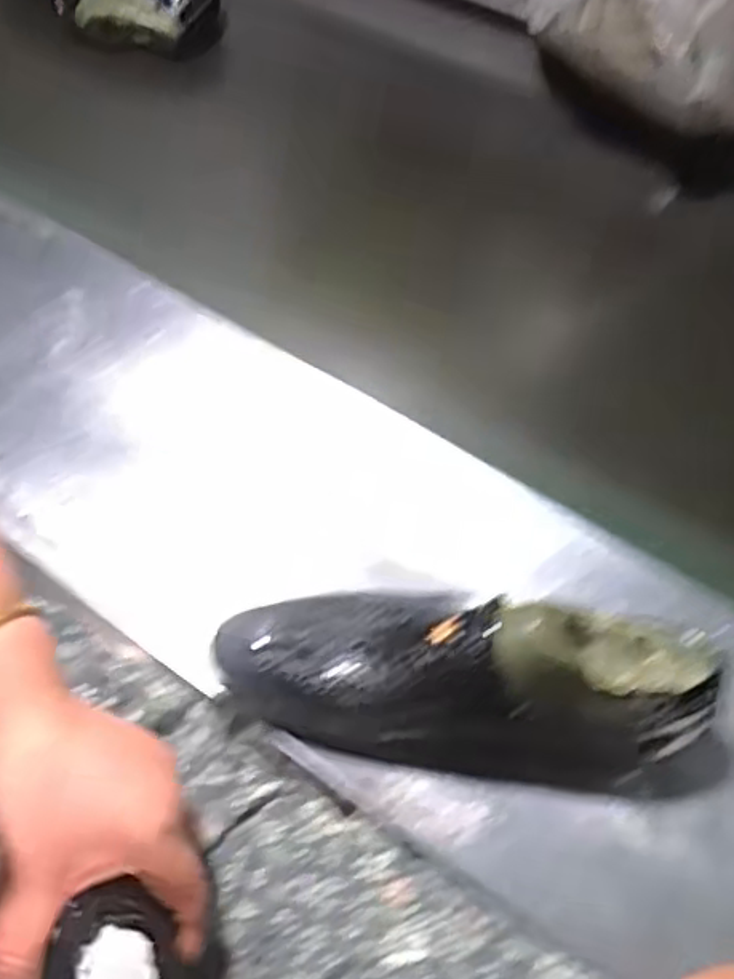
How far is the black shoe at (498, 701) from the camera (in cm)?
48.4
